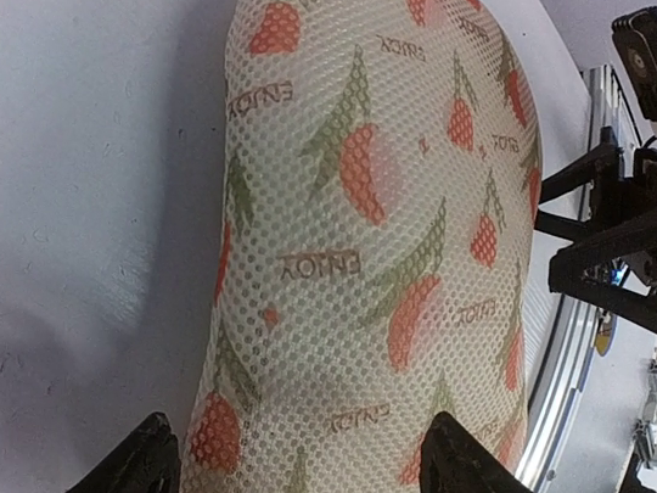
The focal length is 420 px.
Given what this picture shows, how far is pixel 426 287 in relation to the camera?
12.4 centimetres

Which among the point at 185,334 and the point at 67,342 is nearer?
the point at 67,342

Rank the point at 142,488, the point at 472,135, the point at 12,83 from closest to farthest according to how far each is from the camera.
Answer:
the point at 142,488 → the point at 12,83 → the point at 472,135

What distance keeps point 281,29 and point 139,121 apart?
61mm

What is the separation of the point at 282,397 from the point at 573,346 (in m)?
0.329

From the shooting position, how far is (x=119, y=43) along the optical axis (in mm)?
127

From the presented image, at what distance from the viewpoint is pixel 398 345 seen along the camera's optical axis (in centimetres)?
11.9

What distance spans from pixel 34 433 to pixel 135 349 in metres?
0.050

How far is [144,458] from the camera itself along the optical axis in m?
0.073

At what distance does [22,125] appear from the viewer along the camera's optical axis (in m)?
0.108

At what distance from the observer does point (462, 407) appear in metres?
0.135

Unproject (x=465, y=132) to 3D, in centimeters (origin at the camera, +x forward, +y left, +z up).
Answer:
(14.7, -5.2, 4.2)

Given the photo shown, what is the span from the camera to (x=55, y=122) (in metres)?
0.115

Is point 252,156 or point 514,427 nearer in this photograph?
point 252,156

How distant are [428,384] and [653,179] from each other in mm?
168

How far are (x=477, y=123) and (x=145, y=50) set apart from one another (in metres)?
0.131

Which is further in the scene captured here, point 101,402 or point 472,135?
point 472,135

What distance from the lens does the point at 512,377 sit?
15.5 cm

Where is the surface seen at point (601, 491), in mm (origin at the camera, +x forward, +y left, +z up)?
(479, -431, -386)

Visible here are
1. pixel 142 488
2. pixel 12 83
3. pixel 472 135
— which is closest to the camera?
pixel 142 488

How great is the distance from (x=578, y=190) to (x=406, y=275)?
1.114 feet

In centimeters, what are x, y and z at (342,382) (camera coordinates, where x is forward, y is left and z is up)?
(11.1, -0.4, -3.8)

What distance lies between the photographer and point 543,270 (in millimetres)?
309
